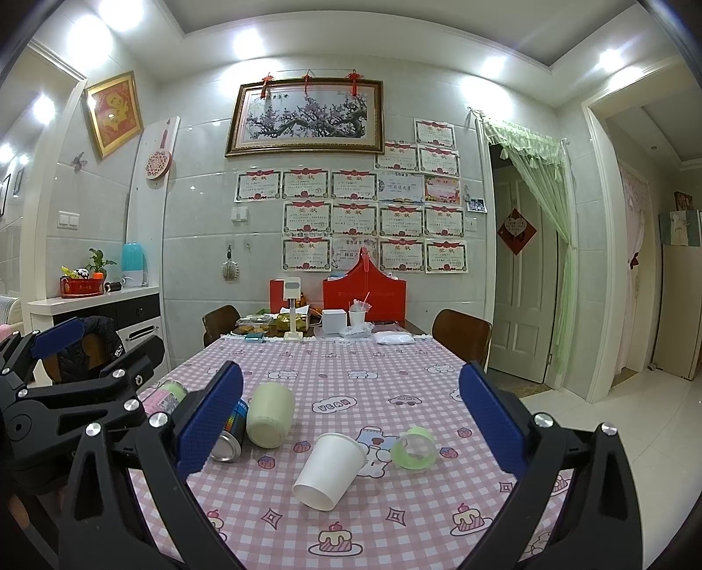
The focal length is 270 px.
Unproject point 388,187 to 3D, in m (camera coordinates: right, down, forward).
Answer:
(0.222, -0.568, 1.486)

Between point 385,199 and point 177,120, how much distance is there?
1.55 metres

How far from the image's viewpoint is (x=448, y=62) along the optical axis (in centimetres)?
136.8

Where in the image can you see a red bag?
(361, 293)

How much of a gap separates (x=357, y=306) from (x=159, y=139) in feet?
5.75

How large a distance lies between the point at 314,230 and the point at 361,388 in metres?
1.06

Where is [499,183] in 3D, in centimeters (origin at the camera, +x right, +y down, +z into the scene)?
(141.0, -96.8, 215.3)

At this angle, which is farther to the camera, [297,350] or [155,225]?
[155,225]

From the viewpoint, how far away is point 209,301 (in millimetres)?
1469

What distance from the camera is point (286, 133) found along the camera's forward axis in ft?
4.63

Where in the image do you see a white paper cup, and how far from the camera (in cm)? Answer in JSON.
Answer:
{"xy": [330, 470], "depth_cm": 25.4}

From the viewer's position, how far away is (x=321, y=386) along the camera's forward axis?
0.60 metres

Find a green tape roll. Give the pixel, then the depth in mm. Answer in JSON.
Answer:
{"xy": [413, 448], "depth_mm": 361}

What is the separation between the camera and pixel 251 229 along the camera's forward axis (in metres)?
1.46

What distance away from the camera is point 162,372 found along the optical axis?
1.36m

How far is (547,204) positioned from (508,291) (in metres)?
0.93

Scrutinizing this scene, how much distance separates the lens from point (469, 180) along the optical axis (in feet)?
4.95

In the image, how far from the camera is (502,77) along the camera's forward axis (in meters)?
1.37

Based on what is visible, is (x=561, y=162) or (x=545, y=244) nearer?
(x=561, y=162)

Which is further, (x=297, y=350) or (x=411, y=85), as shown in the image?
(x=411, y=85)
